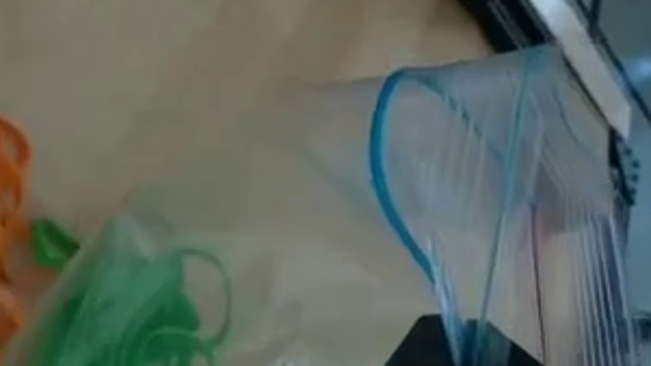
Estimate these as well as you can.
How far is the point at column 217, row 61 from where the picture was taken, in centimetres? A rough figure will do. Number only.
39

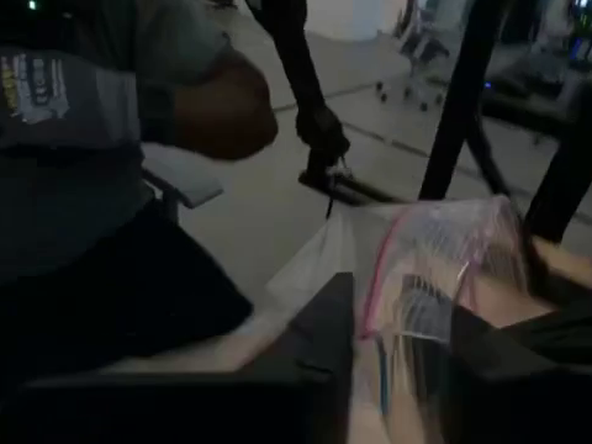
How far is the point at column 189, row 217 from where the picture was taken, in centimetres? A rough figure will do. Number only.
198

